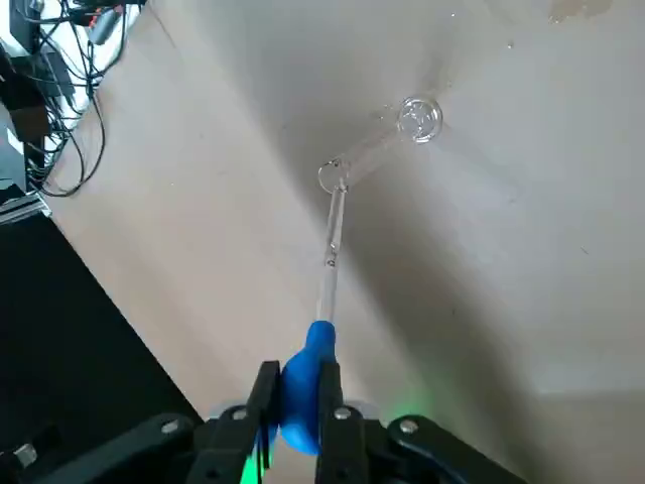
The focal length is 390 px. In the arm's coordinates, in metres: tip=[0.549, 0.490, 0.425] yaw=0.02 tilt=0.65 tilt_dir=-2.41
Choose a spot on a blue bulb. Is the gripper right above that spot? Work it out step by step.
Blue bulb: pixel (305, 387)
Going straight down, the gripper lands at: (331, 342)
Gap right in the picture ≈ 0.008 m (measured parallel to the ground, though from here the point appears left of the landing spot)
Gap up in the picture ≈ 0.010 m (measured parallel to the ground, though from here the point appears below the landing spot)
Picture right, in the arm's axes = (cos(yaw), sin(yaw)) = (cos(0.02), sin(0.02)) = (1.000, 0.020)
Picture up, in the arm's axes = (-sin(yaw), cos(yaw)) = (-0.020, 1.000)
Move = gap right * picture right + gap up * picture up = 0.008 * (1.000, 0.020) + 0.010 * (-0.020, 1.000) = (0.008, 0.010) m
New position = tip + move = (0.549, 0.490) + (0.008, 0.010) = (0.557, 0.500) m
Distance to move = sqrt(0.008^2 + 0.010^2) = 0.013 m
Lined up (within 0.02 m)? 0.013 < 0.02, so yes
